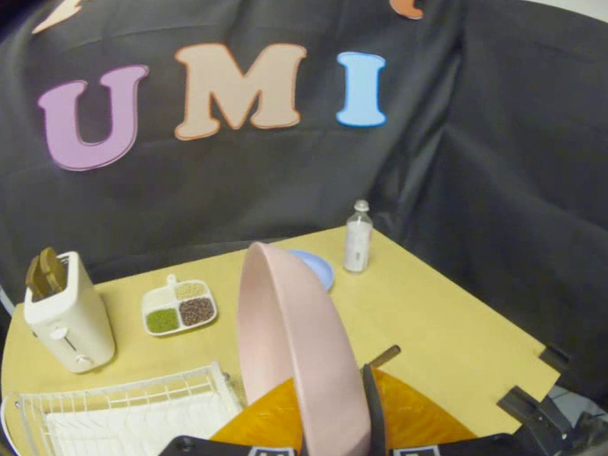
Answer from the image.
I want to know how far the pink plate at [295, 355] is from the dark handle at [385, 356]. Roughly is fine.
Approximately 25 cm.
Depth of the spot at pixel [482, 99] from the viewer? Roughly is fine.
Approximately 86 cm.
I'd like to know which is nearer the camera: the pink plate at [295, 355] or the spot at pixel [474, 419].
It looks like the pink plate at [295, 355] is nearer.
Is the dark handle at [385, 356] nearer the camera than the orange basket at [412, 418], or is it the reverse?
The orange basket.
